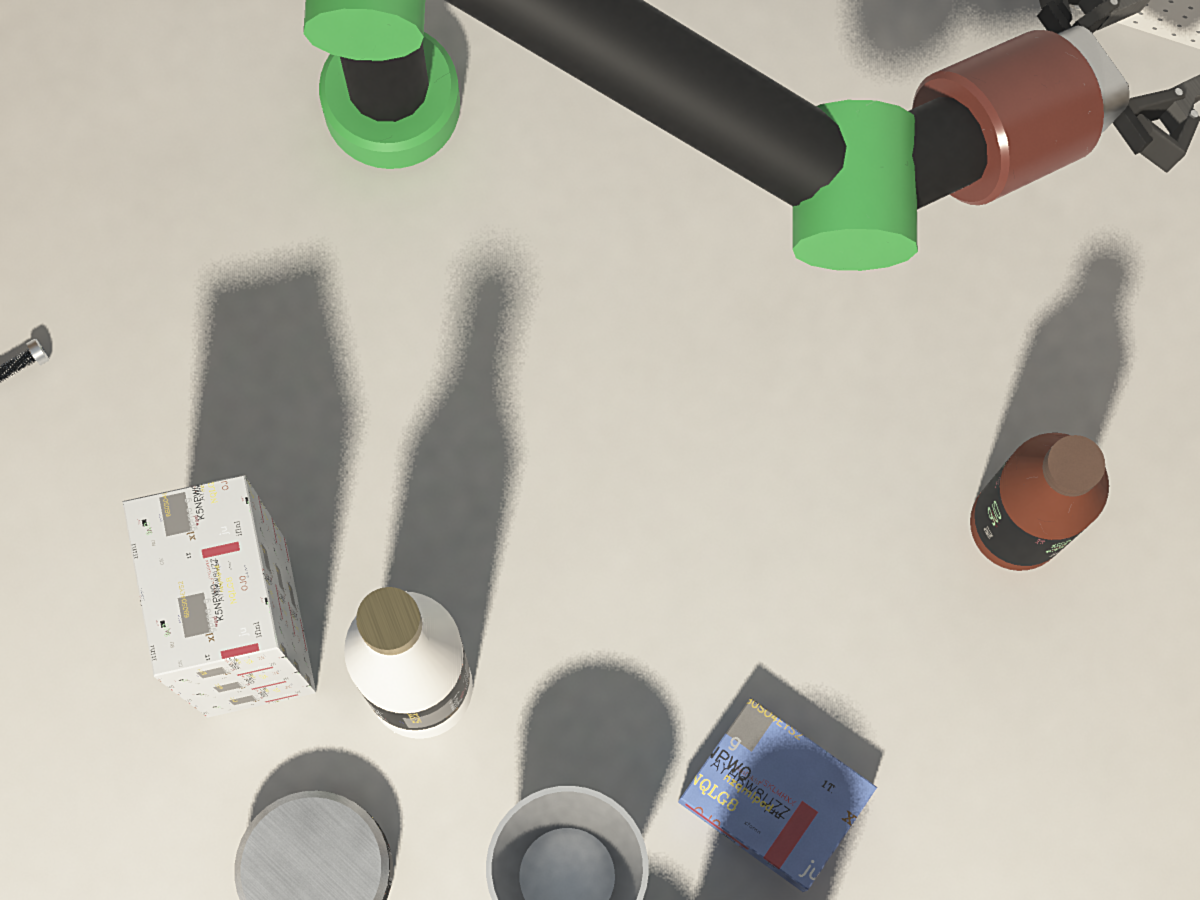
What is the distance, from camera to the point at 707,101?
1042mm

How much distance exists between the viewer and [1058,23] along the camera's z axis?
117.0cm

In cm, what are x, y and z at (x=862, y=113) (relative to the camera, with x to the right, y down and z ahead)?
(13.2, -17.0, 107.2)

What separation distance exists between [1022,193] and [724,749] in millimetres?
393

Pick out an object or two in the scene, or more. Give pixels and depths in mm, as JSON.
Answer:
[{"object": "box", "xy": [777, 795], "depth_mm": 1186}]

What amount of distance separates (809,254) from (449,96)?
0.292 m

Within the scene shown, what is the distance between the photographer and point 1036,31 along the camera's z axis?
114.1cm

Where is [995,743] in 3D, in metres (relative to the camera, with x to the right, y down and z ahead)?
(0.227, 0.169, 1.222)

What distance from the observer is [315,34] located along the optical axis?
113.4cm

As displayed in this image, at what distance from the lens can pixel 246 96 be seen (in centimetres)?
131.3

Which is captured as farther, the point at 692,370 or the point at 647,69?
the point at 692,370

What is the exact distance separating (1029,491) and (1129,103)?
0.722 feet

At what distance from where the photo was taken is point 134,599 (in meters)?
1.235

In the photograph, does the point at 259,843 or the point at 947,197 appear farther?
the point at 947,197

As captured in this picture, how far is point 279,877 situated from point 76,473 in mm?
272

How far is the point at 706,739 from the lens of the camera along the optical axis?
48.02 inches

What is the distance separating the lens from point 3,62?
1316 mm
